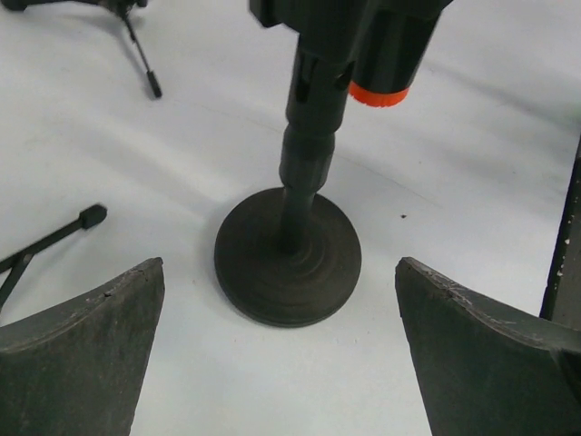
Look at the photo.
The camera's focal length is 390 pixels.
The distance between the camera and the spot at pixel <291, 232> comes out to 258 millimeters.
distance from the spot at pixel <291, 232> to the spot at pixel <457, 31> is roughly 347 millimeters
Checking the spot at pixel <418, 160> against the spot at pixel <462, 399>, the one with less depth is the spot at pixel <462, 399>.
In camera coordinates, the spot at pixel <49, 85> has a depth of 362 millimeters.
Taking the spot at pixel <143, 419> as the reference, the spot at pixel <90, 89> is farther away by 123 millimeters.
